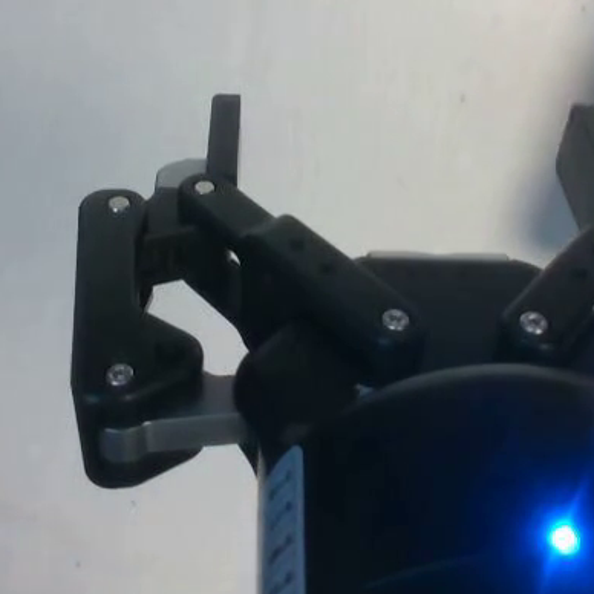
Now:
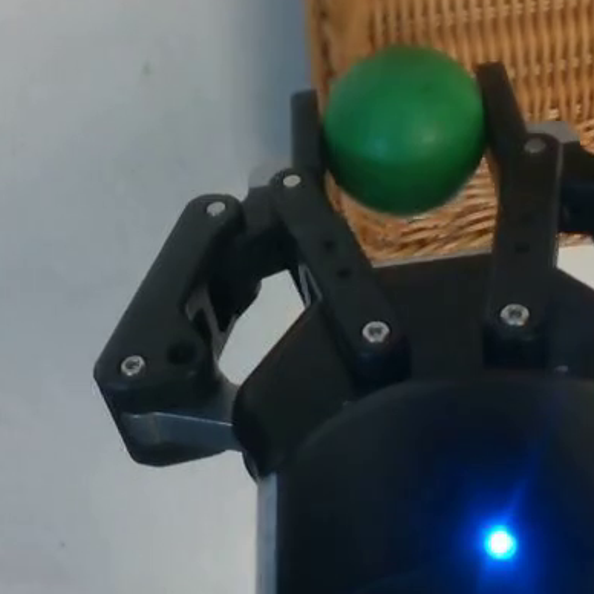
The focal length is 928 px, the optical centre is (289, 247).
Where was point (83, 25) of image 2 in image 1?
[439, 49]
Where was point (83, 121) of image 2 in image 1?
[389, 128]
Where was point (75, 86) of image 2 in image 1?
[401, 97]
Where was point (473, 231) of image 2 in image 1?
out of view
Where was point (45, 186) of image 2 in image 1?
[322, 173]
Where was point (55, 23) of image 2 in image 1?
[417, 41]
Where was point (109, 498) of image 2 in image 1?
[202, 470]
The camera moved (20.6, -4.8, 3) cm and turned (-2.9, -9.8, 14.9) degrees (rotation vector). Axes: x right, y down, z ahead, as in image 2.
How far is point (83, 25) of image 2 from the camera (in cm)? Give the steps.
Same point in image 1: (439, 49)
Lens distortion: small
Without the rotation = (439, 49) rotated by (2.9, 9.8, -14.9) degrees = (543, -64)
Shift in x = 543 − 83 = 460 px
Pixels from centre = 543 − 289 = 254 px
Depth = (focal length × move right − pixels from centre × move ahead) ÷ shift = (928 × 20.6 − 254 × 3) ÷ 460 = (19116.8 − 762) ÷ 460 = 18354.8 ÷ 460 = 39.9 cm
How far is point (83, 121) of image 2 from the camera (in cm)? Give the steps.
Same point in image 1: (389, 128)
Lens distortion: small
Without the rotation = (389, 128) rotated by (2.9, 9.8, -14.9) degrees = (512, 32)
Shift in x = 512 − 83 = 429 px
Pixels from centre = 512 − 289 = 223 px
Depth = (focal length × move right − pixels from centre × move ahead) ÷ shift = (928 × 20.6 − 223 × 3) ÷ 429 = (19116.8 − 669) ÷ 429 = 18447.8 ÷ 429 = 43.0 cm
